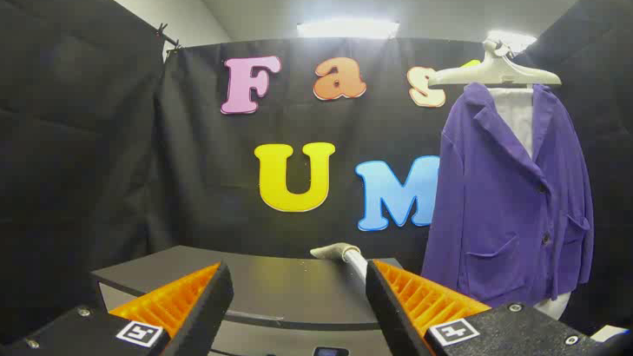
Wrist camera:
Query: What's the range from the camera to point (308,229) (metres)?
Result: Maybe 1.050 metres.
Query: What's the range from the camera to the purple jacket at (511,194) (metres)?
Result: Maybe 0.479 metres.
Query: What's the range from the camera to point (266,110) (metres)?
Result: Maybe 1.118 metres.
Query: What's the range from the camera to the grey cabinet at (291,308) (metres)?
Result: Maybe 0.366 metres.
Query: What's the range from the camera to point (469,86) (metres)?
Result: Maybe 0.541 metres.
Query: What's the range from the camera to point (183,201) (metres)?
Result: Maybe 0.993 metres.
